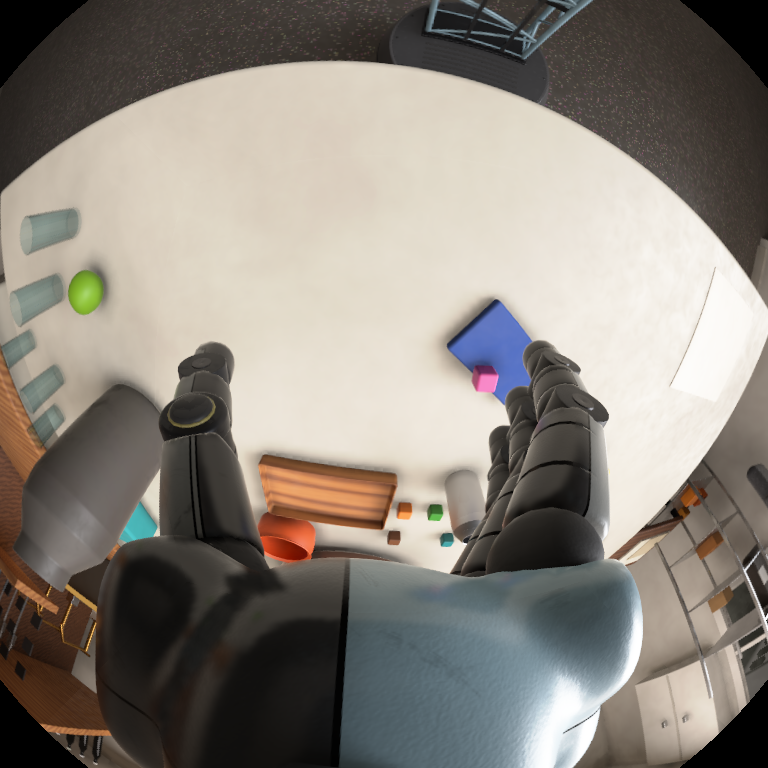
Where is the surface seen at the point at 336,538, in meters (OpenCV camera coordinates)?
(-0.127, 0.413, 0.699)

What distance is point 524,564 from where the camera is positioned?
0.039m

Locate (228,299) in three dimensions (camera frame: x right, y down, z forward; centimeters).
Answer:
(-22.6, -12.3, 37.2)

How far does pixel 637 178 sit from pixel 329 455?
2.378 feet

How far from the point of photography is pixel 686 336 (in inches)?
14.74

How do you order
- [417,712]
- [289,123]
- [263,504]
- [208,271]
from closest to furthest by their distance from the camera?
[417,712] < [289,123] < [208,271] < [263,504]

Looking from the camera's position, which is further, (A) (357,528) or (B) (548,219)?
(A) (357,528)

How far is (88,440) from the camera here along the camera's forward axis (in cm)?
30.9

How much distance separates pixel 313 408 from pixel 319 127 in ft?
1.367

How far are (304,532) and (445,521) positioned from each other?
343mm

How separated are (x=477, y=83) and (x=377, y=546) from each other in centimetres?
97.7

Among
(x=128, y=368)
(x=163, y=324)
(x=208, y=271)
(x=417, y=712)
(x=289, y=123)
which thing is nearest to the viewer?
(x=417, y=712)

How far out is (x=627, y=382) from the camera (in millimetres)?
436

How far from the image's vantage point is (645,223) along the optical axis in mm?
281

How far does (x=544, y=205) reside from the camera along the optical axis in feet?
0.972

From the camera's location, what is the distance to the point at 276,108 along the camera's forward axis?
0.764 ft

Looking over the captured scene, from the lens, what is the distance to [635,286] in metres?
0.340

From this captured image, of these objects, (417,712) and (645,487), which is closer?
(417,712)

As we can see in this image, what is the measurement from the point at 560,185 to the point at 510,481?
0.400 metres

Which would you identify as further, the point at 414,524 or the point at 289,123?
the point at 414,524

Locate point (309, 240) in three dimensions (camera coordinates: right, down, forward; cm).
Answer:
(-9.5, -18.3, 33.3)

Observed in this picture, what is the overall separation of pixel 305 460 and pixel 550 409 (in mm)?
513

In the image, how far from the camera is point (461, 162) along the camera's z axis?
277mm
